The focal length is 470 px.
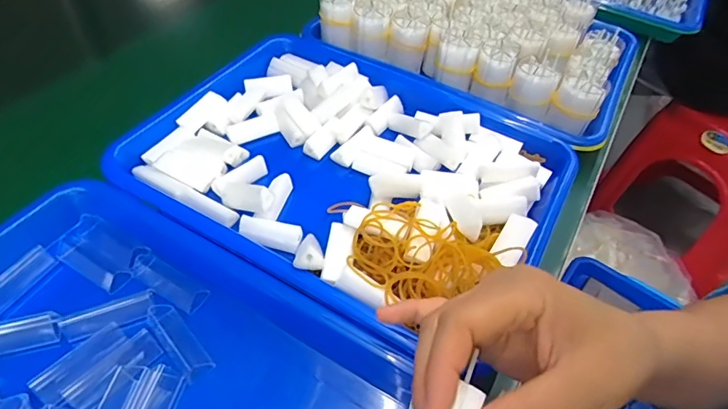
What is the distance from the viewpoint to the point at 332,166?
0.411 metres

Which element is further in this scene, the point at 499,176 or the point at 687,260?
the point at 687,260

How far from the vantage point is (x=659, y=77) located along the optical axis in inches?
43.22

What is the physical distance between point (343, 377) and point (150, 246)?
0.551ft

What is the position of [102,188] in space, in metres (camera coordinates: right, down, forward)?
(-0.196, -0.012, 0.351)

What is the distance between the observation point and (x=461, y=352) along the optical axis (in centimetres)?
19.9

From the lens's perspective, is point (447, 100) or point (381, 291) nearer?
point (381, 291)

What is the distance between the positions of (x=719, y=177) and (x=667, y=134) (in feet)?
0.455

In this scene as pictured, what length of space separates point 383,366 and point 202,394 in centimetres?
11.1

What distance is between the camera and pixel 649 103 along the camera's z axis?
136.9 centimetres

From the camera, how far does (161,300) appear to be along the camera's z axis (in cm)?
31.7

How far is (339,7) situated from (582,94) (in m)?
0.250

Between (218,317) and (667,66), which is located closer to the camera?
(218,317)

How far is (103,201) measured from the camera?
0.349m

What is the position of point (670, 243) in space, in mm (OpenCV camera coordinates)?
(928, 118, 1419)

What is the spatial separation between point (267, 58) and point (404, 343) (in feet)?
1.078

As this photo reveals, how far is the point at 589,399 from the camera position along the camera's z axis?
19.9 cm

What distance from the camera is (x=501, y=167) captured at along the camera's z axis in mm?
396

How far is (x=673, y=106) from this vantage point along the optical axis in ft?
3.601

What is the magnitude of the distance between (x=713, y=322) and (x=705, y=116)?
100.7 centimetres

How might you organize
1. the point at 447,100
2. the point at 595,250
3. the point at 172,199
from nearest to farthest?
the point at 172,199, the point at 447,100, the point at 595,250

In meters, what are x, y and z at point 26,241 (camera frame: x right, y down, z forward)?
(-0.234, 0.026, 0.326)

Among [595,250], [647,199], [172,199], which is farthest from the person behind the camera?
[647,199]
